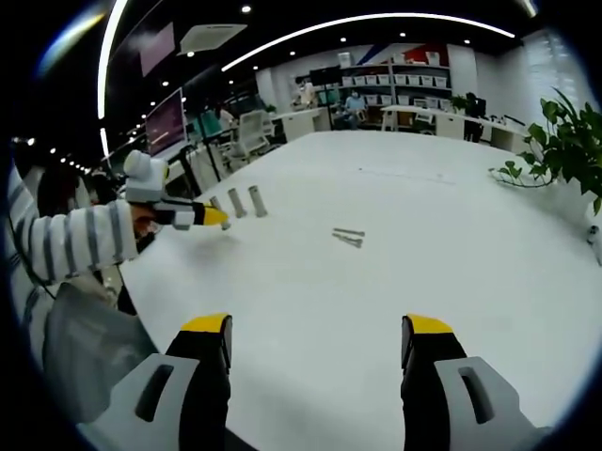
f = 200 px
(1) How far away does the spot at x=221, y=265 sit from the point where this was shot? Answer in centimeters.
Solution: ~30.7 cm.
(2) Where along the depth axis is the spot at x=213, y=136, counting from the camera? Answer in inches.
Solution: ~64.6 in.
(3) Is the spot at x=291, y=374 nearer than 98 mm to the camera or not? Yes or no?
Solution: No.
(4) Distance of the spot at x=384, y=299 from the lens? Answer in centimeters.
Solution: ~21.1 cm.
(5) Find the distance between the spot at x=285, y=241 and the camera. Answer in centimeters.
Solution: ~32.8 cm.
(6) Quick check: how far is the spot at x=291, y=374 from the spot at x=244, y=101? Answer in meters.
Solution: ~6.182 m.
